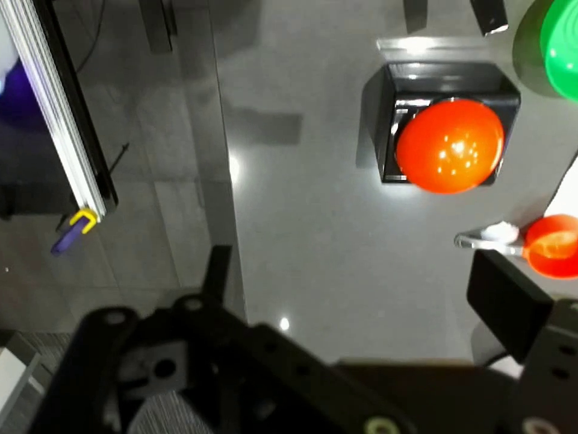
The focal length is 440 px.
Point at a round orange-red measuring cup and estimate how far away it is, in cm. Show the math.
Location: (562, 251)
Opposite edges: (562, 214), (562, 278)
Apparent span = 278 − 214 = 64 px
Physical span ≈ 7.8 cm
Depth = focal length × physical span / apparent span = 440 × 7.8 / 64 = 53.6 cm
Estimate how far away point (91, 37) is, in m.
1.286
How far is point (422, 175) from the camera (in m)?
0.386
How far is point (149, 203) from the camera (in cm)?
167.0
